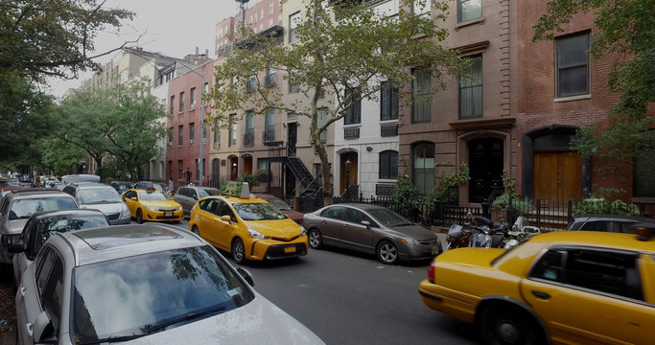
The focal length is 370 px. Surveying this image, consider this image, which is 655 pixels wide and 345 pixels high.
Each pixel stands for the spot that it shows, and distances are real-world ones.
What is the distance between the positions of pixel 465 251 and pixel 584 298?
184cm

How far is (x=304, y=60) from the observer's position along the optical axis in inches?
565

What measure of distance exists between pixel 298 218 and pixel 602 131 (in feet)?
34.0

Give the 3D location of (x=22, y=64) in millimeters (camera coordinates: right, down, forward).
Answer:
(-7733, -2736, 9383)

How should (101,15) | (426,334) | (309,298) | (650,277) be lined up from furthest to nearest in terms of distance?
1. (101,15)
2. (309,298)
3. (426,334)
4. (650,277)

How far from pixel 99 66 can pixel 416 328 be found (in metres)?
11.2

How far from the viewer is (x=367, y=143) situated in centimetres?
1911

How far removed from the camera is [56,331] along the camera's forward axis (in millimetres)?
2689

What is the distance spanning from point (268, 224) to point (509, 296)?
5.78 metres

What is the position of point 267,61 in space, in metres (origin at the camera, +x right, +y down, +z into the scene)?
(-2.40, -4.39, 14.68)

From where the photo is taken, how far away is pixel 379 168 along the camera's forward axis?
1870cm

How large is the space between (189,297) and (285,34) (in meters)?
24.2

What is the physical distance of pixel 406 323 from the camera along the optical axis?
17.1ft

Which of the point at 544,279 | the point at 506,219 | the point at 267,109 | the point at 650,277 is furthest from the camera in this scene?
the point at 267,109

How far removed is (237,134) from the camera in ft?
94.8

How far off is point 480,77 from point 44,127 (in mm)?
26166

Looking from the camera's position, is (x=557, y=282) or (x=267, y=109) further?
(x=267, y=109)

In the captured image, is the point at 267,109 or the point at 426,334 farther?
the point at 267,109

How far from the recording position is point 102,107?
30.2 metres

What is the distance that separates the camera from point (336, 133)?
68.1 ft

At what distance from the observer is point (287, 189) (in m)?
24.6

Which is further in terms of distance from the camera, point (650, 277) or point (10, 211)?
point (10, 211)

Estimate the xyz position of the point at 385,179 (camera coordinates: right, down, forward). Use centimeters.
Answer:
(291, 36, 1839)
